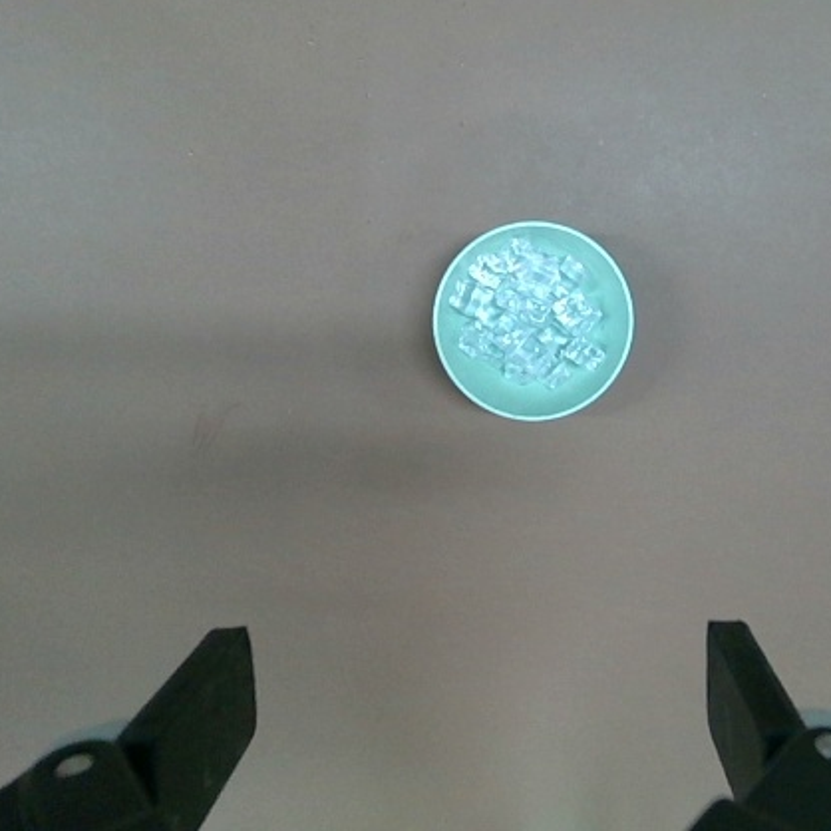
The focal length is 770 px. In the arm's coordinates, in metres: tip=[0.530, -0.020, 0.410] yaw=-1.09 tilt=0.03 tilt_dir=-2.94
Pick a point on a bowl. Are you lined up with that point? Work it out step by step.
Bowl: at (519, 402)
Where the gripper would land: (514, 364)
Gap right in the image ~ 0.003 m
Gap up in the image ~ -0.026 m
Image right, in the arm's axes = (cos(yaw), sin(yaw)) = (cos(-1.09), sin(-1.09)) = (0.462, -0.887)
Image up, in the arm's axes = (-sin(yaw), cos(yaw)) = (0.887, 0.462)
Move = gap right * image right + gap up * image up = 0.003 * (0.462, -0.887) + (-0.026) * (0.887, 0.462) = (-0.022, -0.015) m
Target = tip + move = (0.530, -0.020) + (-0.022, -0.015) = (0.508, -0.035) m
Length of the move = sqrt((-0.022)**2 + (-0.015)**2) = 0.027 m
Lined up (within 0.02 m)? 0.027 >= 0.02, so no
